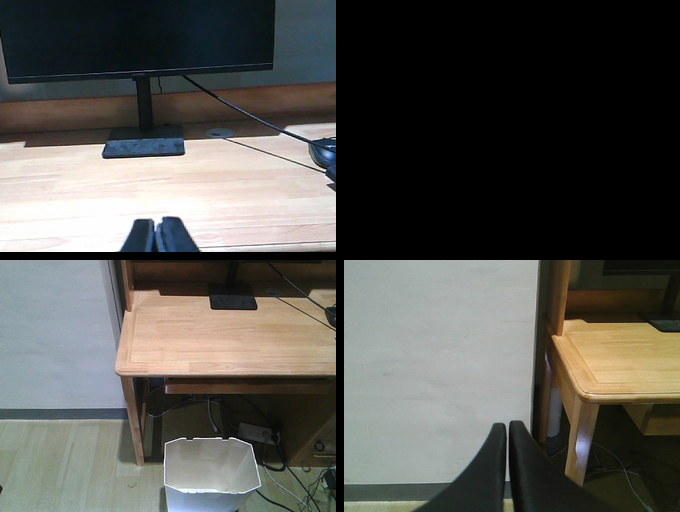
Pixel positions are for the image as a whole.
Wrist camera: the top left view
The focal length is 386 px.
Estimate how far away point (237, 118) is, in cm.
98.3
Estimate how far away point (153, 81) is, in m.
0.97
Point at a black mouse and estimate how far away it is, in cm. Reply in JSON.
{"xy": [326, 151], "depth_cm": 71.1}
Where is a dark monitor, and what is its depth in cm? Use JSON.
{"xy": [132, 23], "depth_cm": 76.6}
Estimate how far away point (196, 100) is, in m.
0.97
